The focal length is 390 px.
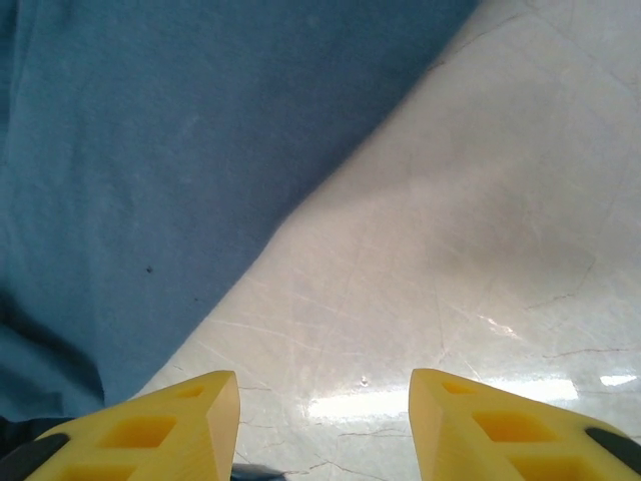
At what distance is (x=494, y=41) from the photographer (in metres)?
0.099

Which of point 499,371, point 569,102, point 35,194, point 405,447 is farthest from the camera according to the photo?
point 35,194

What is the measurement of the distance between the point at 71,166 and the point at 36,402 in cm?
12.0

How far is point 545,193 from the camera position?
10.3cm

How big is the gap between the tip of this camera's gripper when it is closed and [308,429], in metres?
0.072

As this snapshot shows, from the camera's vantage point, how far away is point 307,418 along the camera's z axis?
0.501 feet

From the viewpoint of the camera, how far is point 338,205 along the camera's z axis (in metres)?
0.126

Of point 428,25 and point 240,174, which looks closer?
point 428,25

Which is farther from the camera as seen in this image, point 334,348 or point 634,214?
point 334,348

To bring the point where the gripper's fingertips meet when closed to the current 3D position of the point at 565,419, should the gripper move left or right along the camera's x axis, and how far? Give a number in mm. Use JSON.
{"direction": "right", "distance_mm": 40}

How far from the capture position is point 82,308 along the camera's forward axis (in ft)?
0.593

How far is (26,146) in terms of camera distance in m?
0.163

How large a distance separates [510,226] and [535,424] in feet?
0.186

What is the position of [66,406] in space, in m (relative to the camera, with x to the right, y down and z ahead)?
(-0.123, 0.081, 0.193)

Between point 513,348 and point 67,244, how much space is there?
0.180 meters

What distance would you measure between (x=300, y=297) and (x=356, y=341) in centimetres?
2.5

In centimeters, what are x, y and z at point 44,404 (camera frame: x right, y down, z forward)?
(-13.4, 8.0, 19.2)

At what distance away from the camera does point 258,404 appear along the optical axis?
0.161 m

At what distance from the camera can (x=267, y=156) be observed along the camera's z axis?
131mm

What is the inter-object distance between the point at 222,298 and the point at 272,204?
0.151 feet

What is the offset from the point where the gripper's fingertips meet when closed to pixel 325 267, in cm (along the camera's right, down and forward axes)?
(0.2, -2.7, 4.1)

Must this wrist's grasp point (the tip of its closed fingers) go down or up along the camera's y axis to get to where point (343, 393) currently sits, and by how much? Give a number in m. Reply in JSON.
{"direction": "down", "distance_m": 0.020}

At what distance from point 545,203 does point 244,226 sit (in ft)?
0.310

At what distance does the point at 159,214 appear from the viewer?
0.515ft

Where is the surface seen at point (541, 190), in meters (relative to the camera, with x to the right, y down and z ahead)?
(0.059, -0.013, 0.103)

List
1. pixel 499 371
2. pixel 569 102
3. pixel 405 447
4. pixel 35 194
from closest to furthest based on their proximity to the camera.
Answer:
pixel 569 102 → pixel 499 371 → pixel 405 447 → pixel 35 194

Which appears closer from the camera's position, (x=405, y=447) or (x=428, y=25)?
(x=428, y=25)
